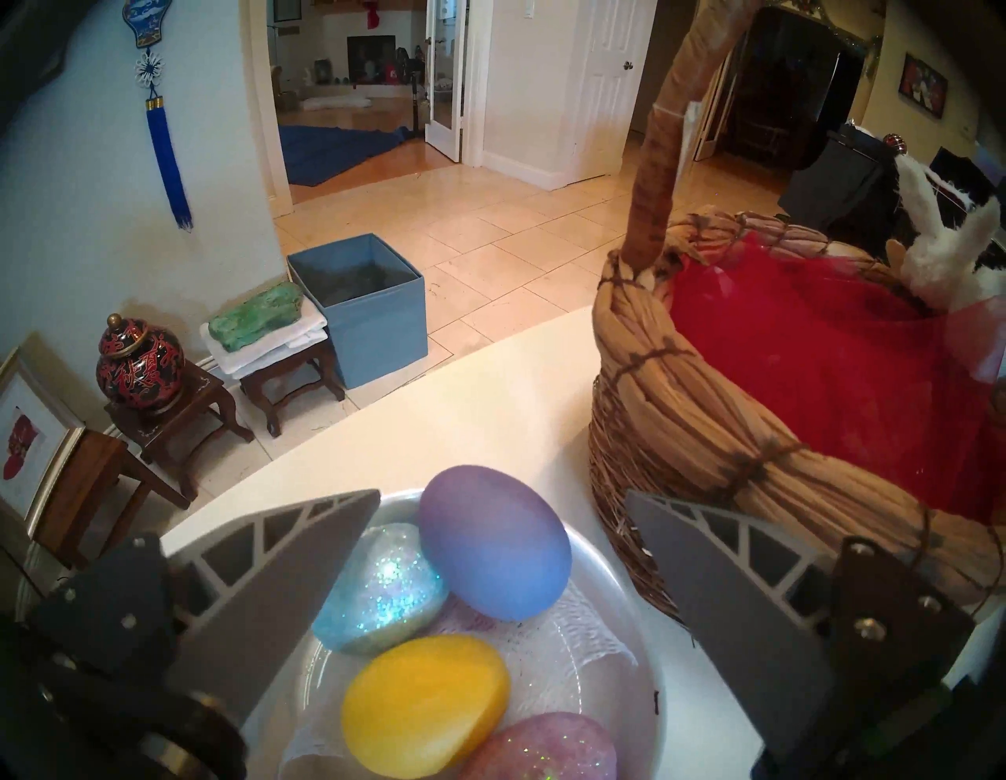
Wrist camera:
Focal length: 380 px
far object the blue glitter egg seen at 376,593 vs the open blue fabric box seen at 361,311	the open blue fabric box
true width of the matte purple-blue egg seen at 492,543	52mm
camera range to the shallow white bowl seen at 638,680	109mm
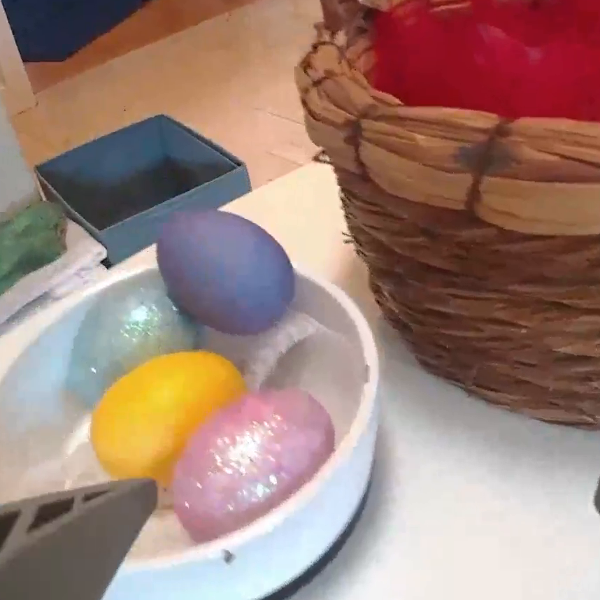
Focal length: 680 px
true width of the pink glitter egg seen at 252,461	36mm
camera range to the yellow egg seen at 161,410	215mm
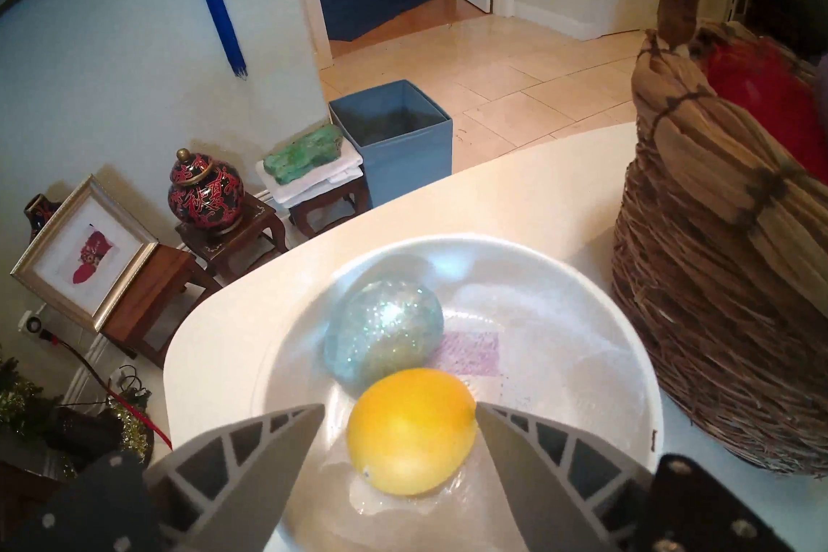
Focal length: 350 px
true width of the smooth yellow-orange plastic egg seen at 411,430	45mm
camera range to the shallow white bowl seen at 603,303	125mm
